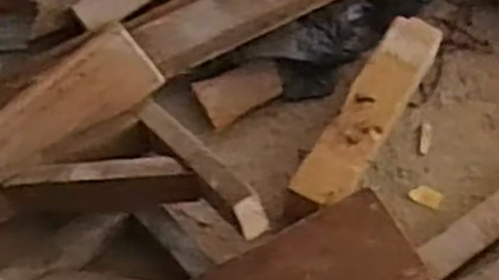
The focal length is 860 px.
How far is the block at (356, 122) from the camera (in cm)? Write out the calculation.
Opposite edges: (426, 22), (311, 202)
Real size ≈ 17.3 cm
Size in pixels = √((426 − 311)² + (202 − 22)²) = 214 px
Depth = focal length × real size / size in pixels = 860 × 17.3 / 214 = 69.5 cm
